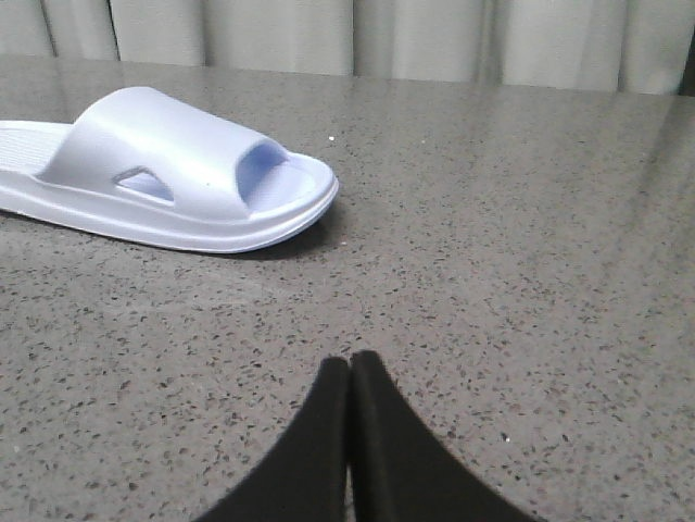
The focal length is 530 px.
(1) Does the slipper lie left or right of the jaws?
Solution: Left
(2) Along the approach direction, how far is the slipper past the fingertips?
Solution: Around 0.158 metres
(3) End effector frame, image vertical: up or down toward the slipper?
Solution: Up
